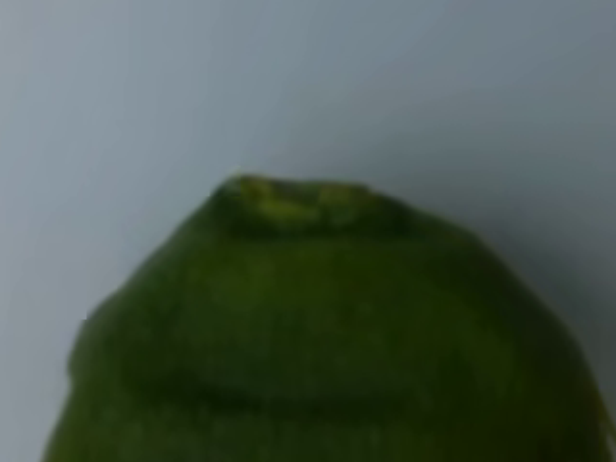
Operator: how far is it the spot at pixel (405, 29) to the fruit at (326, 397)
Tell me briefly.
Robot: Looks like 7.4 cm.
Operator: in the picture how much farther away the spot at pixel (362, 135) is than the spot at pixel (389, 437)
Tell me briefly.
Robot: About 5.9 cm further away.
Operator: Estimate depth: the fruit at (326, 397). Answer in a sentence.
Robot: It's 10.6 cm away.
